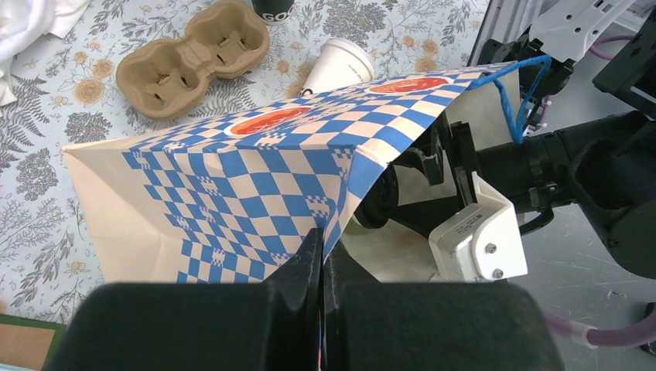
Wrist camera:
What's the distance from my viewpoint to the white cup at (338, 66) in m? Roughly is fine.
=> 0.46 m
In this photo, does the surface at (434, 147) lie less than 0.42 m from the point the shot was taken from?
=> yep
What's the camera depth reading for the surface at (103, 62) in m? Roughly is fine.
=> 0.50 m
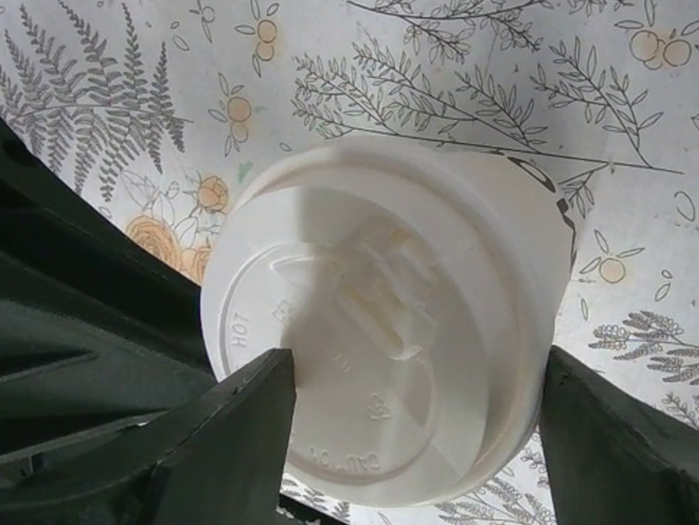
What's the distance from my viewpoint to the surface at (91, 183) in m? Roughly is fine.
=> 0.35 m
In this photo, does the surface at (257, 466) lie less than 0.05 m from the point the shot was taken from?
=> nope
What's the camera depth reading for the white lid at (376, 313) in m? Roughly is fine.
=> 0.13 m
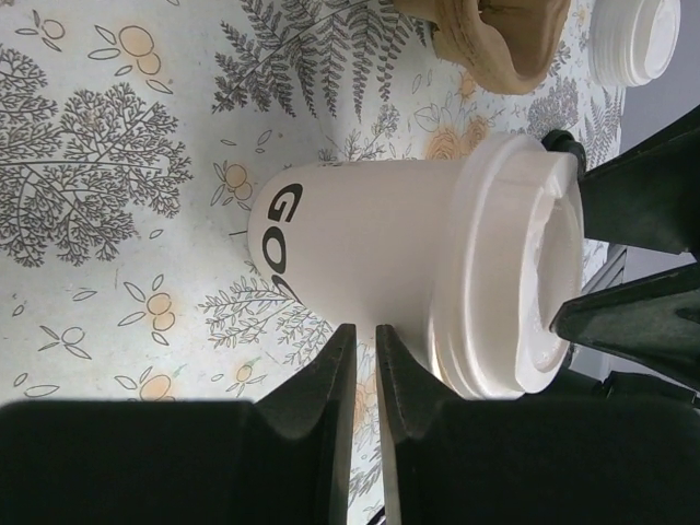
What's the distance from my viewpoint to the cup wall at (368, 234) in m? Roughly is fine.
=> 0.16 m
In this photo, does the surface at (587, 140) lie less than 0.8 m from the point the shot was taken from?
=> yep
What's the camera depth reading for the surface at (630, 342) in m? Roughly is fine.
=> 0.14 m
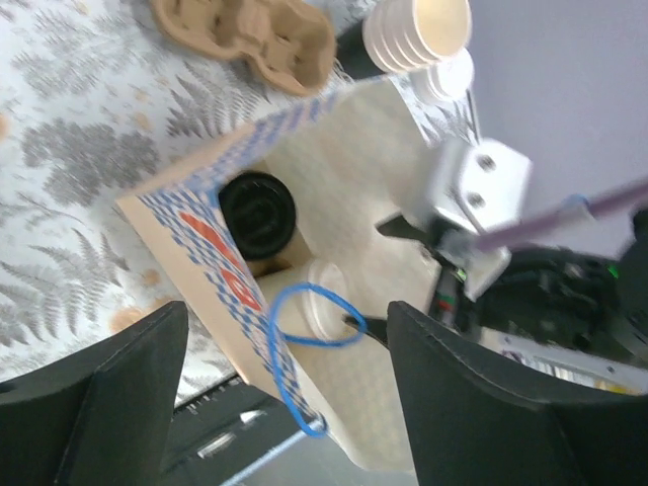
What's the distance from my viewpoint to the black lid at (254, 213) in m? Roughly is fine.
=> 0.41 m
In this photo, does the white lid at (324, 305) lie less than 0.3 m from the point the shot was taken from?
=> nope
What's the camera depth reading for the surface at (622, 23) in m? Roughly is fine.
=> 0.64 m
